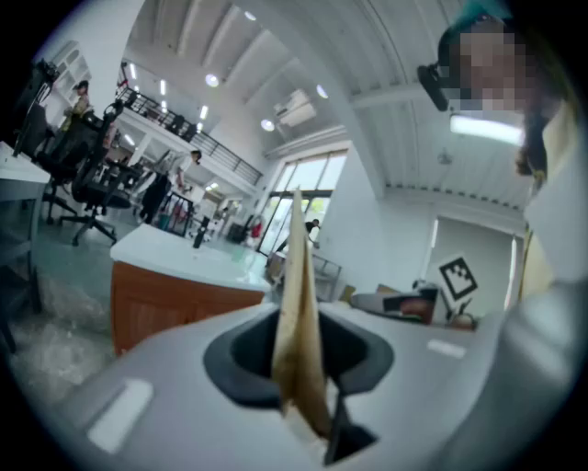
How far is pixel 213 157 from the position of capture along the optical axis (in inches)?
203.96

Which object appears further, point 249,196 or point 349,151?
point 249,196

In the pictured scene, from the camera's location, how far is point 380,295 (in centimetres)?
16.5

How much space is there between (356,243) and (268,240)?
3.231 meters

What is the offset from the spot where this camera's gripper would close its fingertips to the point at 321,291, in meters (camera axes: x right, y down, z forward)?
(0.489, 1.046, 2.472)

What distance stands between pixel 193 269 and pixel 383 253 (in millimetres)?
2641

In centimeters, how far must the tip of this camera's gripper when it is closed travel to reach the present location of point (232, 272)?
57.1

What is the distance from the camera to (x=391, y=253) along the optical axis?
2120mm

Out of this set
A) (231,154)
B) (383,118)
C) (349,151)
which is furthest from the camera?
(231,154)

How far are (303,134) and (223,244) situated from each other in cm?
552.2

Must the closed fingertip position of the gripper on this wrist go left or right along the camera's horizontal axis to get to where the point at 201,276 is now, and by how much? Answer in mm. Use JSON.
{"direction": "left", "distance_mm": 323}

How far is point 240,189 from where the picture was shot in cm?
629.2

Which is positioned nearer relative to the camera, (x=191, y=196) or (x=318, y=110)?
(x=191, y=196)

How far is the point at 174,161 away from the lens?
61.25 inches

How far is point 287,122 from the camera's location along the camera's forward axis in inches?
182.74

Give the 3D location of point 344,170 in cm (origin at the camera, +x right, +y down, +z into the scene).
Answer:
(131.5, -175.8, 346.1)

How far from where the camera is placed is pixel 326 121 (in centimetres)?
427.2

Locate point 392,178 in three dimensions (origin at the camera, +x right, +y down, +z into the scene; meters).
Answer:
(1.825, -1.077, 2.188)

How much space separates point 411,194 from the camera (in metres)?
2.139

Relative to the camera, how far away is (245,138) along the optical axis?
5784 mm

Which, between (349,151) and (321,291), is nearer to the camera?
(321,291)

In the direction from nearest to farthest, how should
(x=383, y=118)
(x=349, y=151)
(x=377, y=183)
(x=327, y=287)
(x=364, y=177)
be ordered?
(x=383, y=118) → (x=377, y=183) → (x=327, y=287) → (x=364, y=177) → (x=349, y=151)

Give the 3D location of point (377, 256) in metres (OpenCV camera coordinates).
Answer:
(1.465, 0.380, 2.271)

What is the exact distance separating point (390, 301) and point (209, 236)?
3.766m

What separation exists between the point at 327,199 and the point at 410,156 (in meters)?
2.467

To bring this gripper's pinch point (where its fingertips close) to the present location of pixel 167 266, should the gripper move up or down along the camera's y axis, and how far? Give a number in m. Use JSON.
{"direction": "down", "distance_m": 0.043}

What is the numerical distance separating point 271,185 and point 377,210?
4629 millimetres
